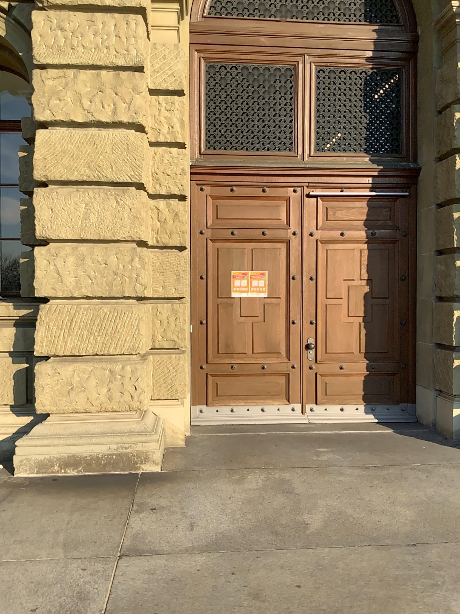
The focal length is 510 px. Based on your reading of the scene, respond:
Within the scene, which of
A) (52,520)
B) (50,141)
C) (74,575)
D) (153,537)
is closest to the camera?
(74,575)

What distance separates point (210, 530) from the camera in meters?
3.23

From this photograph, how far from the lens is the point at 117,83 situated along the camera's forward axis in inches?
177

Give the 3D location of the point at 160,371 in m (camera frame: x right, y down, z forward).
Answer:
(-0.64, 0.67, 4.76)

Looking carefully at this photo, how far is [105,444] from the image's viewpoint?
4.18m

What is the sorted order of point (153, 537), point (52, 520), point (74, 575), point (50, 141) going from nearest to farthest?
point (74, 575), point (153, 537), point (52, 520), point (50, 141)

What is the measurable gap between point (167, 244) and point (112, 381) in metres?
1.40

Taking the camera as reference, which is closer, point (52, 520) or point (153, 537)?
point (153, 537)

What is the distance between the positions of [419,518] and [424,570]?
666mm

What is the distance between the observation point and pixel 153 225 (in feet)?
15.7

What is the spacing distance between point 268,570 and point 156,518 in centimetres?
95

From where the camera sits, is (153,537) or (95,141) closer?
(153,537)

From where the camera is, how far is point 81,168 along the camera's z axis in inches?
175

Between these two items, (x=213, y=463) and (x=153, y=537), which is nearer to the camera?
(x=153, y=537)

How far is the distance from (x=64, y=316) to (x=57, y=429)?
0.96 metres

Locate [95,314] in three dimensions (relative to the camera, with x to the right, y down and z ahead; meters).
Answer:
(-1.17, 0.12, 4.47)

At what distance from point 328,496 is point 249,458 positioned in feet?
3.50

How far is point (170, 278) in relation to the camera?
16.0 ft

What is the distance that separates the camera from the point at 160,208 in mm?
4930

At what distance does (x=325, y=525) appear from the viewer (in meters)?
3.30

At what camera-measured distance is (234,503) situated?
3625 mm

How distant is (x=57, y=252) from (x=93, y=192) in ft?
2.00

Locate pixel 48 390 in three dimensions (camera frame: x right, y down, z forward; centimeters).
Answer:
(-159, 80, 447)
